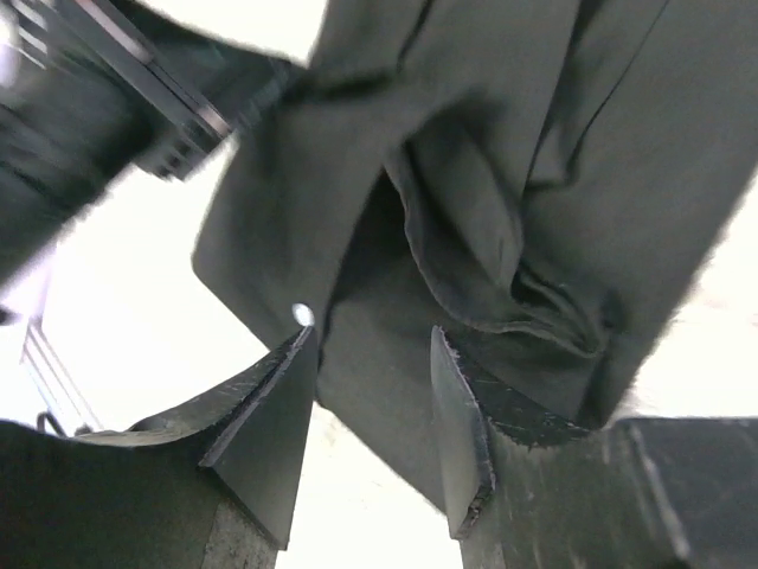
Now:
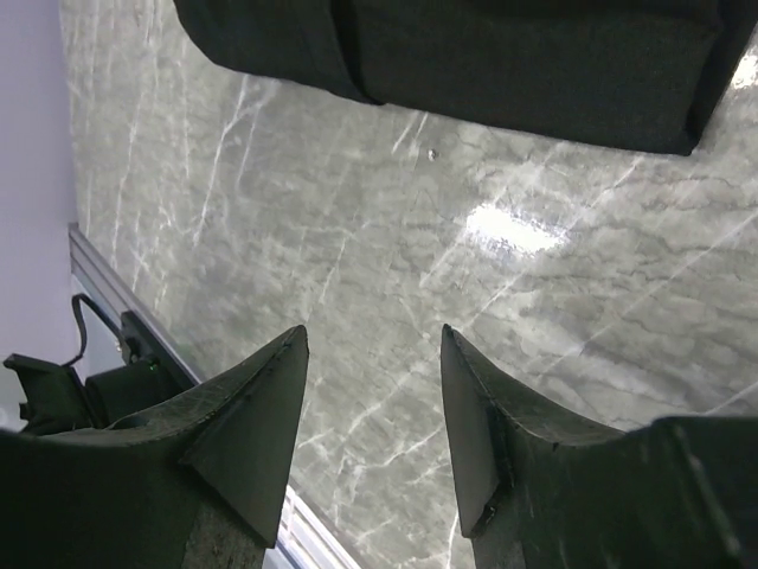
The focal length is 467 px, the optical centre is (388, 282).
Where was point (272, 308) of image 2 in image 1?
hidden
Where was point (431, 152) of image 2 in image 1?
hidden
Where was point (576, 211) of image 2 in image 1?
hidden
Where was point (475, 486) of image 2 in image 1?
on the gripper
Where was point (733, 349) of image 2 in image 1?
out of view
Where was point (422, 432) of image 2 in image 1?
out of view
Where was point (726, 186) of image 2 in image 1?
hidden
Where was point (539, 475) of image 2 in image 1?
on the gripper
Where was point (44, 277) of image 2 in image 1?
out of view
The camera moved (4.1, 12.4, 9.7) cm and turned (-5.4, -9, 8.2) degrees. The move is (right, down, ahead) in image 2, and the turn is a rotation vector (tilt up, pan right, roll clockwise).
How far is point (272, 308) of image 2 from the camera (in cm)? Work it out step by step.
Same point in image 1: hidden, so can't triangulate
Estimated depth ≈ 31.3 cm
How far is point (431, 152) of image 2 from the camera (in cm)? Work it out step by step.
Same point in image 1: hidden, so can't triangulate
Estimated depth ≈ 20.1 cm
